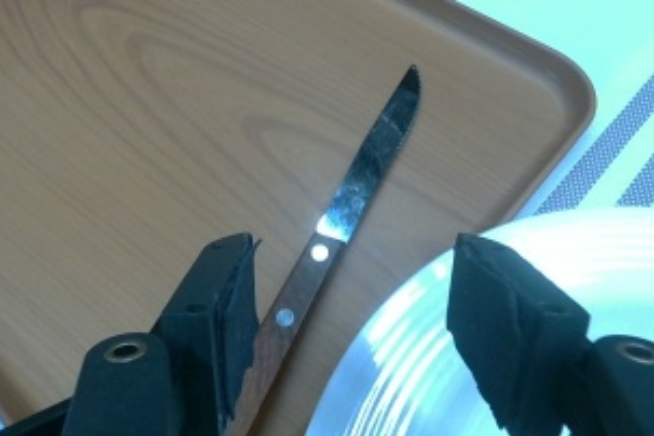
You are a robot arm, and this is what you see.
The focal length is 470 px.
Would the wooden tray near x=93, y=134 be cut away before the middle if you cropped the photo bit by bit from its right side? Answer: No
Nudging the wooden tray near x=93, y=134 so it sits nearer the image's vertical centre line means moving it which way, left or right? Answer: Right
